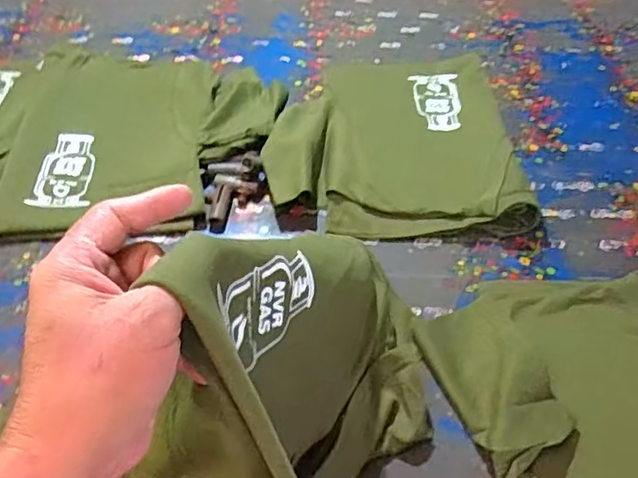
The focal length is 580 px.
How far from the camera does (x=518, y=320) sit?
62.0cm

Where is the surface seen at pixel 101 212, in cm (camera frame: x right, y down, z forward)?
(-11.8, -1.4, 31.2)

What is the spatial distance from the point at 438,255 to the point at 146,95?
0.477 metres

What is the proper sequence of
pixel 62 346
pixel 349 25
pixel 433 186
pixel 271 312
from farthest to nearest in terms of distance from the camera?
pixel 349 25 > pixel 433 186 > pixel 271 312 > pixel 62 346

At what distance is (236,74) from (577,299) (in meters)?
0.573

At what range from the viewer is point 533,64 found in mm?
932

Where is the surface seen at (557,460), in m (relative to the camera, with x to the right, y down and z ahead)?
(0.217, 0.201, 0.525)

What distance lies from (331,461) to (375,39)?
723mm

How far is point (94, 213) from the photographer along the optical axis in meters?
0.311

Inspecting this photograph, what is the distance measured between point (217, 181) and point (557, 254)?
427 mm

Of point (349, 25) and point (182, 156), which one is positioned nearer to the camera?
point (182, 156)

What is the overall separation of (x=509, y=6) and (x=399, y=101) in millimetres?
369

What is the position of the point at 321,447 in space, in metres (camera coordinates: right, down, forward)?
(0.002, 0.175, 0.484)

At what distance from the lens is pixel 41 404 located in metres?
0.250

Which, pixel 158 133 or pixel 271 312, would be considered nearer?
pixel 271 312

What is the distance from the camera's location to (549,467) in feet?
1.710

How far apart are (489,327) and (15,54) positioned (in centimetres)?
83.0

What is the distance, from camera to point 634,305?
630 mm

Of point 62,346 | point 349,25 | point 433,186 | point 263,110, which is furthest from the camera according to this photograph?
point 349,25

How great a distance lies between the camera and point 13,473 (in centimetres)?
24.4

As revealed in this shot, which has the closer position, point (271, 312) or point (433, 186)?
point (271, 312)

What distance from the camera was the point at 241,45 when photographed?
95.7 cm

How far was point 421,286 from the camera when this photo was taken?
2.159ft
